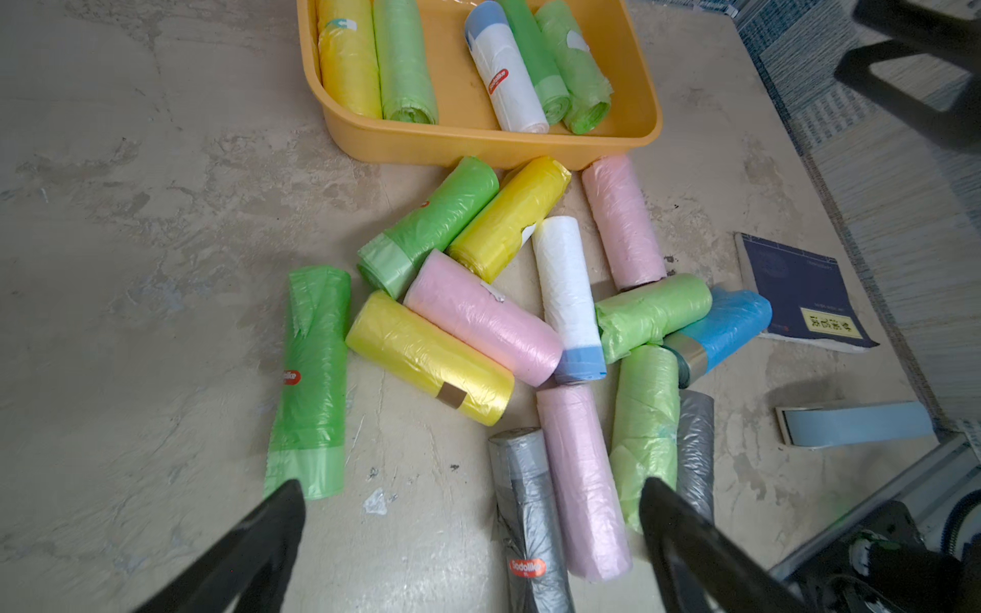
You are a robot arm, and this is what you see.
For the fingertips to be even with the green roll located at [313, 371], the arm must advance one hundred nineteen millimetres.
To line the gripper up with the yellow roll located at [430, 358], it needs to move thirty-two millimetres to the left.
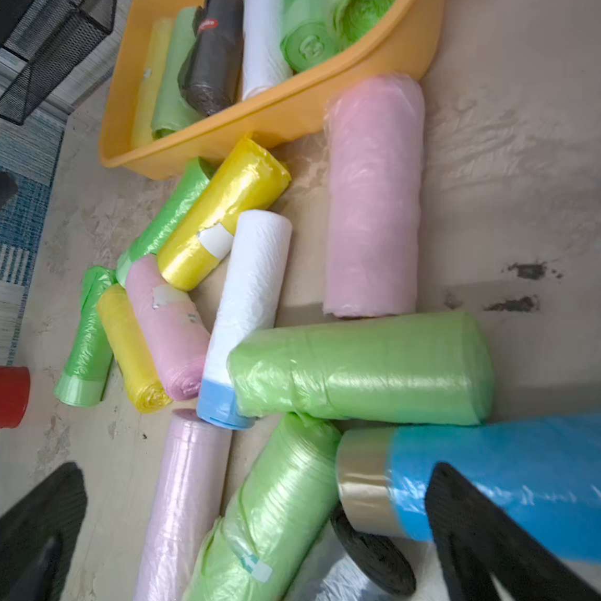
For the fingertips to be even with the green roll located at [269, 508], the arm must advance sixty-one millimetres.
To line the gripper up with the blue roll located at [573, 466], it needs to move one hundred sixteen millimetres to the right.
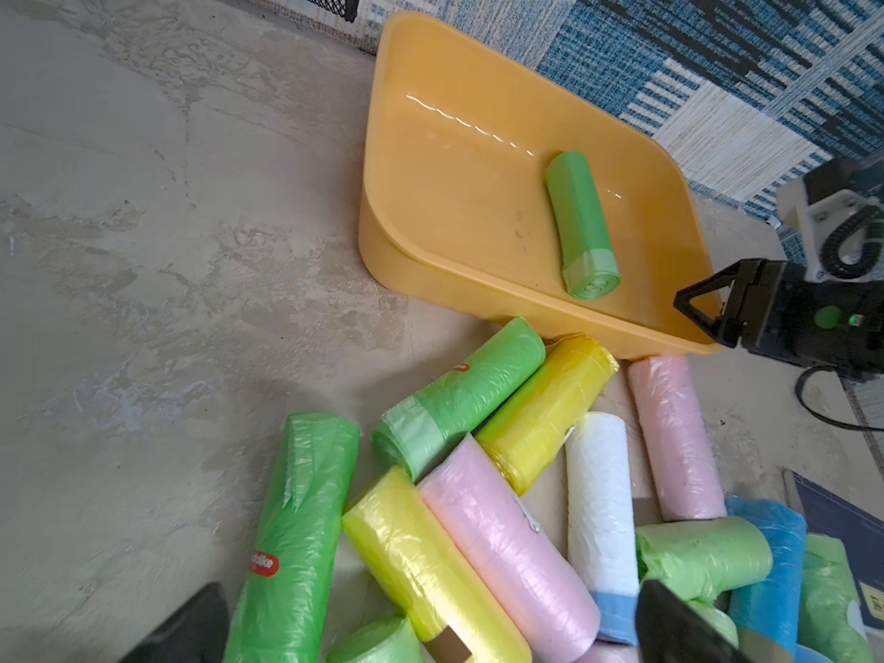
For the fingertips to be even with the green roll located at [458, 393], the arm must advance one hundred sixty-nine millimetres.
To line the gripper up with the yellow roll located at [548, 407], it needs to move seventy-nine millimetres to the right.
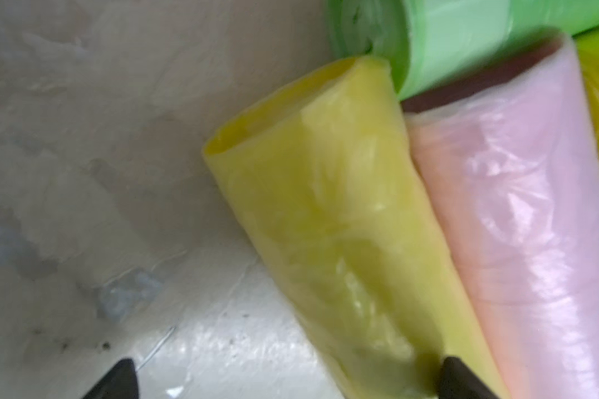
For the fingertips to be even with the pink roll located at [524, 243], the arm must advance fifteen millimetres.
To line the gripper up with the pink roll located at [524, 243], it needs to move sixty-one millimetres to the right.
